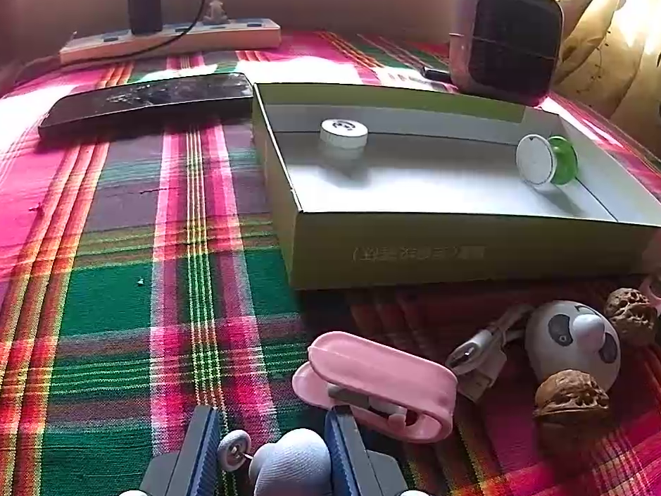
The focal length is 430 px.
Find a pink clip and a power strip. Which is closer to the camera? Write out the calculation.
Pink clip: at (376, 385), depth ≈ 11.5 cm
Power strip: at (172, 39), depth ≈ 40.7 cm
Compare the depths: 11.5 < 40.7
Closer to the camera: pink clip
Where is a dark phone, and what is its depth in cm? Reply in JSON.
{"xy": [151, 103], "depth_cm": 27.4}
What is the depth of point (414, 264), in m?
0.160
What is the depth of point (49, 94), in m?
0.345
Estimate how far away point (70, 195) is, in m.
0.217
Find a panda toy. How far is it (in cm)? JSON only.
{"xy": [574, 342], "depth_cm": 13.1}
